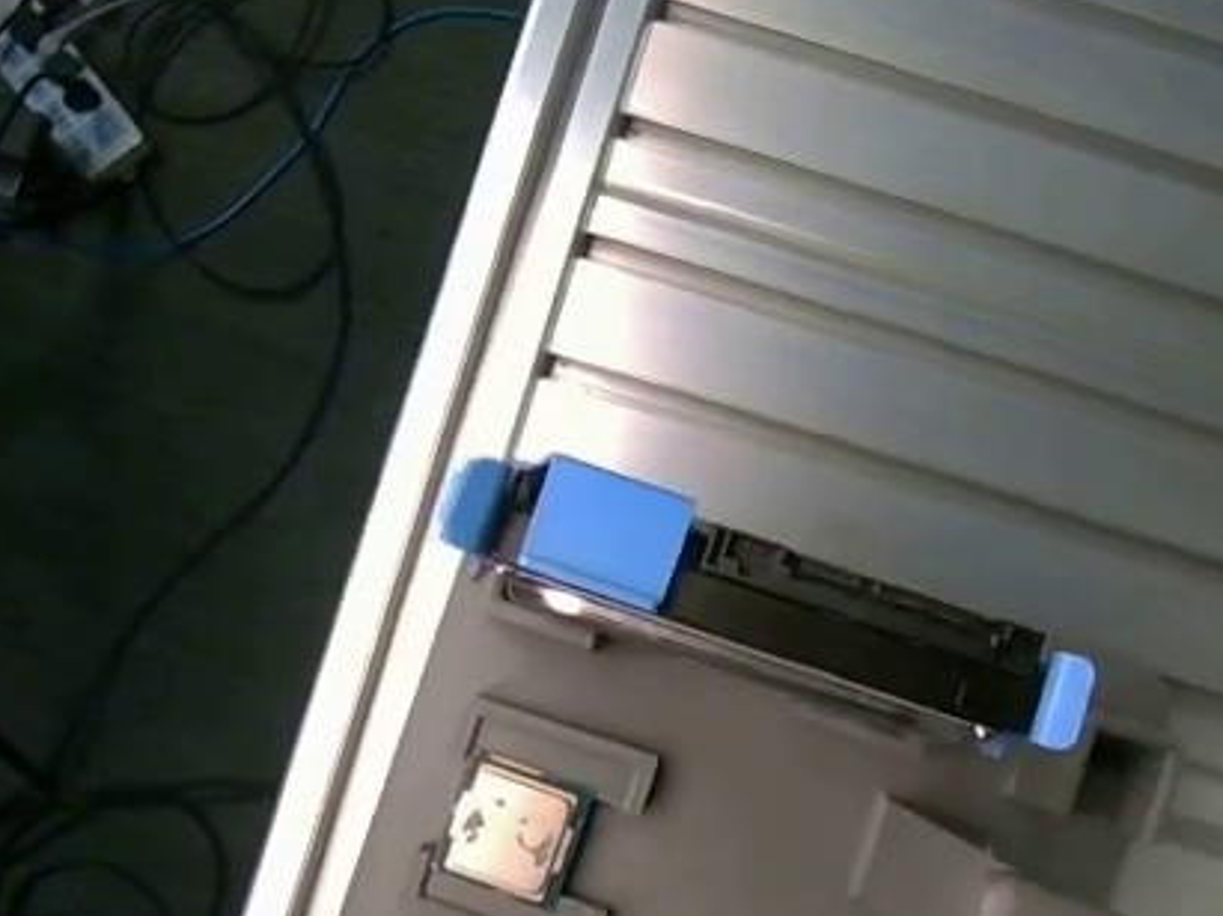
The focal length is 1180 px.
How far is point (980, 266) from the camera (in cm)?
36.5
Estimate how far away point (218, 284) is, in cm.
117.9
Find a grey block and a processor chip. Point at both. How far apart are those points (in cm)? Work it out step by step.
Grey block: at (620, 771), depth ≈ 34.2 cm
Processor chip: at (516, 822), depth ≈ 33.8 cm
Gap in the image plane ≈ 3.3 cm
Depth gap = 34.2 - 33.8 = 0.4 cm
Total distance = sqrt(gap in the image plane^2 + depth gap^2) = sqrt(3.3^2 + 0.4^2) = 3.3 cm
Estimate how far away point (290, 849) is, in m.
0.36
